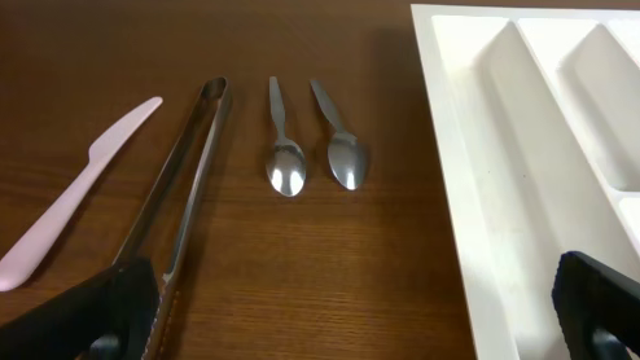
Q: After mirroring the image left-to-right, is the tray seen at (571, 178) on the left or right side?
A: left
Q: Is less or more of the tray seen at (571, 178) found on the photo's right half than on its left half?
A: more
